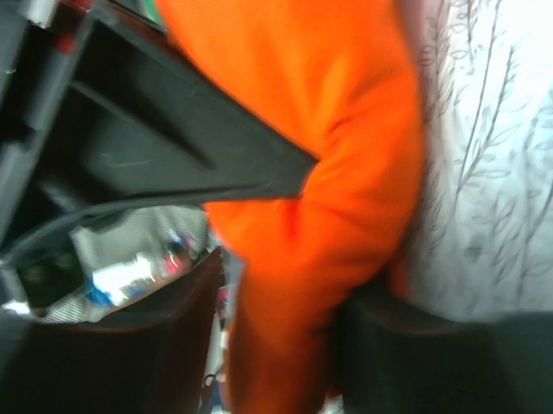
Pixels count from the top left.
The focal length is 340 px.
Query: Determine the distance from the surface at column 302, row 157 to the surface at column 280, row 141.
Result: Straight line: 0.8 cm.
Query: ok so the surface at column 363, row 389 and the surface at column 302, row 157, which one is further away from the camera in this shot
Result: The more distant is the surface at column 302, row 157.
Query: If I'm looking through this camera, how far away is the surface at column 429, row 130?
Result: Close to 8.9 cm.
